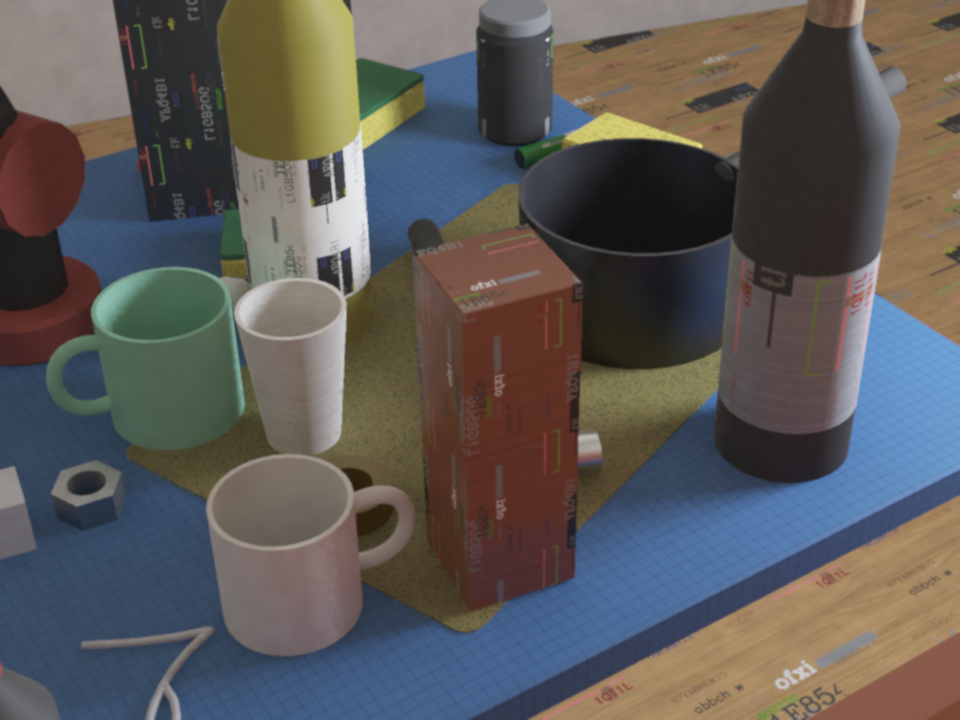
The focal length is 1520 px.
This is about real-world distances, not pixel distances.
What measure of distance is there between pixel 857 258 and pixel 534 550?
25.0 cm

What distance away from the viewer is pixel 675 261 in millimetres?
1010

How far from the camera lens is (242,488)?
0.864 meters

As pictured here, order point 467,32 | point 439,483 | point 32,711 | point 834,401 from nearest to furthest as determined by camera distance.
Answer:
point 32,711 < point 439,483 < point 834,401 < point 467,32

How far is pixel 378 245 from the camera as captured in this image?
1207 mm

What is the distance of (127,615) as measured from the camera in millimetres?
877

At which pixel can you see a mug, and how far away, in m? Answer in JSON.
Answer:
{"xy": [161, 374], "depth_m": 0.962}

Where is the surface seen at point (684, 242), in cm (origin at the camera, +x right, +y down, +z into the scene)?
(15.8, -9.1, 117.4)

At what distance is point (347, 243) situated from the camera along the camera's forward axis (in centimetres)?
104.8

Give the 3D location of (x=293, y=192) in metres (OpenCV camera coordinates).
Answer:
(-0.124, -0.111, 1.009)

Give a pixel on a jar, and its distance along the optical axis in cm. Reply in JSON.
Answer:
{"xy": [515, 71], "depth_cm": 129.2}

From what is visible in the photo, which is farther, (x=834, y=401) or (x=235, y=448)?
(x=235, y=448)

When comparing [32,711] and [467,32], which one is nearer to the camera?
[32,711]

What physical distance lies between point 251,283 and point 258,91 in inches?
6.37

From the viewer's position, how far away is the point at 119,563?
913mm

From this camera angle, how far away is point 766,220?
34.07 inches

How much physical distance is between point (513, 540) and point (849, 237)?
0.256 metres

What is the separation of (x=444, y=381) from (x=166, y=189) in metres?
0.506

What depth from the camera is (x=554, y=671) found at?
0.837 m
